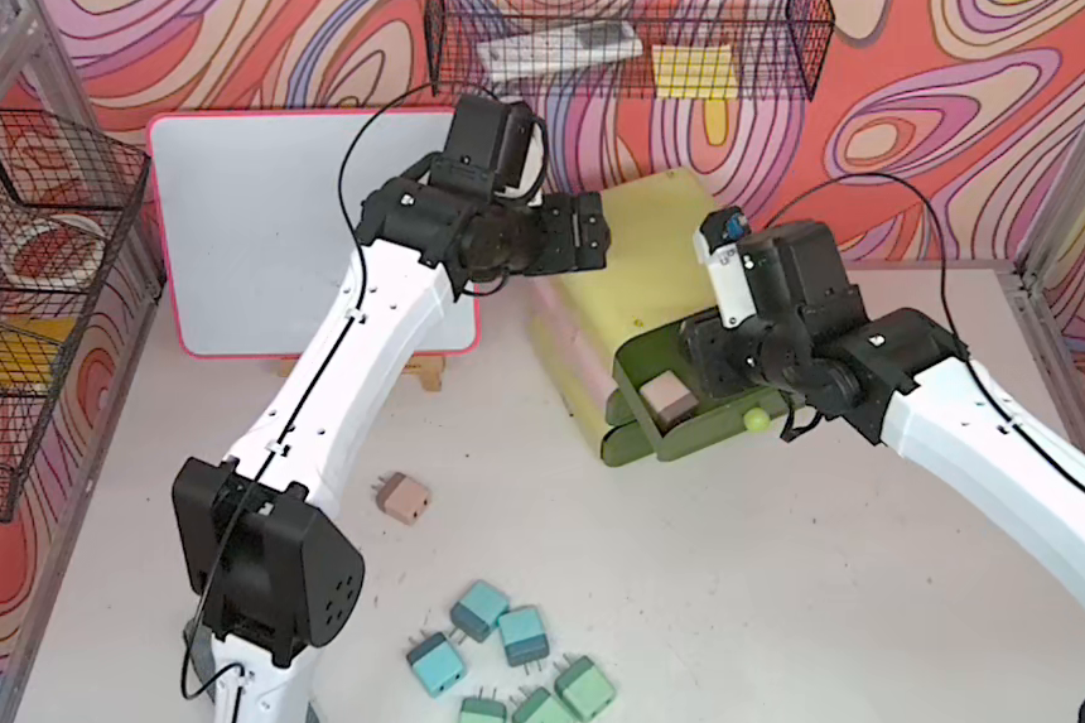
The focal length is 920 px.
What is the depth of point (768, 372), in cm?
68.6
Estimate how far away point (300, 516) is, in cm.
51.7
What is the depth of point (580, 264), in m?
0.79
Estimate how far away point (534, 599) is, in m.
0.93
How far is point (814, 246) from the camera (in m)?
0.63
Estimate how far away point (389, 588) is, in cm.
94.5
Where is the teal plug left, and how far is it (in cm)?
(433, 658), 87.4 cm
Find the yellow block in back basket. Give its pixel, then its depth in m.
(681, 66), 0.923 m
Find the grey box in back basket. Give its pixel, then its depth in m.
(587, 42), 0.898 m
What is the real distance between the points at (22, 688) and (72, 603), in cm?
9.1
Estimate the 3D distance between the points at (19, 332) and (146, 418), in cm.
41.5
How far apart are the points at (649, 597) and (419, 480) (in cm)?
27.8
